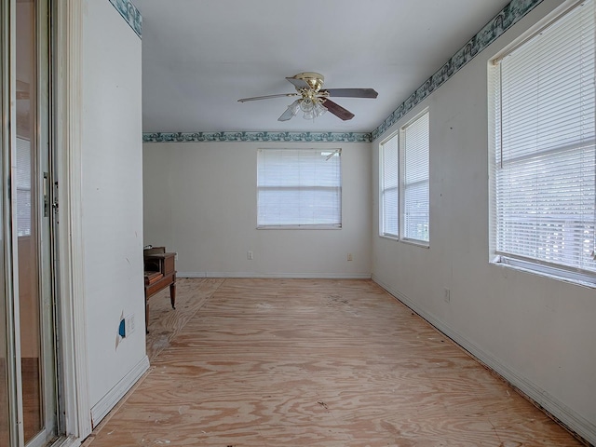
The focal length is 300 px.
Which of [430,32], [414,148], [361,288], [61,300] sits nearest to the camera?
[61,300]

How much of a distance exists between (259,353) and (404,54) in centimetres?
263

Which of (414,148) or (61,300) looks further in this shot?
(414,148)

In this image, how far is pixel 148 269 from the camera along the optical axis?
2.80 metres

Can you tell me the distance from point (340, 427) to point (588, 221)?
1559 millimetres

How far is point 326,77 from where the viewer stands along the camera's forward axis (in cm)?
279

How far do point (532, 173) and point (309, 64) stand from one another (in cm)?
184

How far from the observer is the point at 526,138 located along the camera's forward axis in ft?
5.84

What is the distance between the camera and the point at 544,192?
65.9 inches

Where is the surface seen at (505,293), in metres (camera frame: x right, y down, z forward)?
(1.33, 0.45, 1.90)

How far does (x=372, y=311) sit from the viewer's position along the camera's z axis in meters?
3.22

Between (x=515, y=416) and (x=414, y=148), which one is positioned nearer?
(x=515, y=416)

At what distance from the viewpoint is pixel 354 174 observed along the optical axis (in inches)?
188

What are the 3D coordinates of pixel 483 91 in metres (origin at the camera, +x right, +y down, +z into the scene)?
(1.30, -0.92, 2.08)

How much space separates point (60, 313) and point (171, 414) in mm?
759

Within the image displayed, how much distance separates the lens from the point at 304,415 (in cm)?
155

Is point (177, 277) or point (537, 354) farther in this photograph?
point (177, 277)

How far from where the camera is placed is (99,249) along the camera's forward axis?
1.52 meters

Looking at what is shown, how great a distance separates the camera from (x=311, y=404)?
5.38 ft

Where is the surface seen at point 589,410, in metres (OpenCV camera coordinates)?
(1.33, 0.85, 1.35)

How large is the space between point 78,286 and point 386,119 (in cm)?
387

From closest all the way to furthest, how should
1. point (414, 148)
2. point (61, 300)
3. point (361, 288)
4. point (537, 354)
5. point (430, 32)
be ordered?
point (61, 300), point (537, 354), point (430, 32), point (414, 148), point (361, 288)

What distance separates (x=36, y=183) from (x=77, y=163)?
0.18 m
